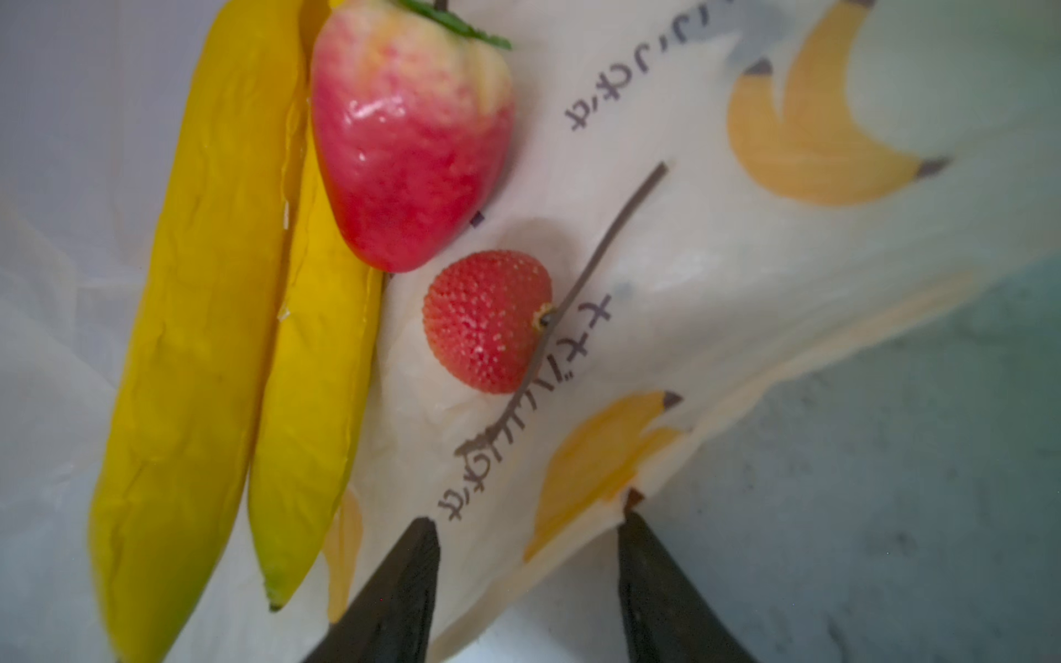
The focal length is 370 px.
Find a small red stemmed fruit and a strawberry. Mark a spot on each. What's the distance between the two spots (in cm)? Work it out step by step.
Small red stemmed fruit: pixel (487, 321), depth ≈ 10.1 cm
Strawberry: pixel (410, 145), depth ≈ 10.1 cm
Gap across the image ≈ 5.0 cm
Depth gap = 10.1 - 10.1 = 0.0 cm
Total distance = √(gap across the image² + depth gap²) = √(5.0² + 0.0²) = 5.0 cm
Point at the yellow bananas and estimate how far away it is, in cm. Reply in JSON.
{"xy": [200, 343], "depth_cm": 11.1}
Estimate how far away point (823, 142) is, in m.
0.084
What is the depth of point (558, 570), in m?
0.106
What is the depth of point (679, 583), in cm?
6.9
